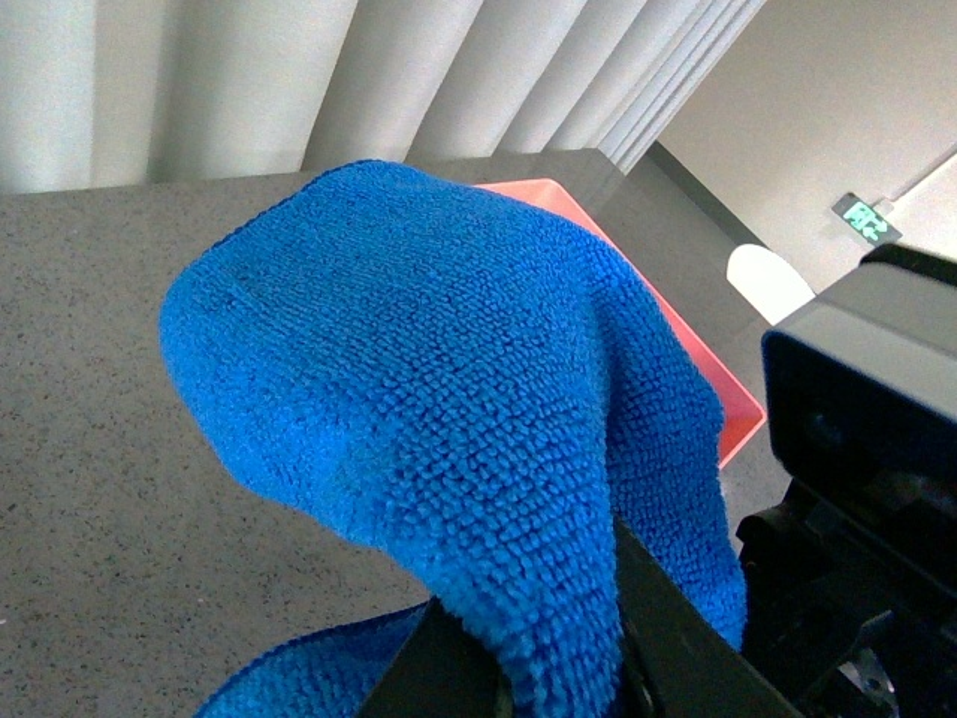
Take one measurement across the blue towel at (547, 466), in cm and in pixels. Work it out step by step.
Physical size ≈ 12.6 cm
Endpoints: (251, 220), (742, 628)
Apparent size = sqrt((742 - 251)^2 + (628 - 220)^2) = 638 px
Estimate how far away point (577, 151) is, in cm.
103.2
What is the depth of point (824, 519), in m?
0.146
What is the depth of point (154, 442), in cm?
36.9
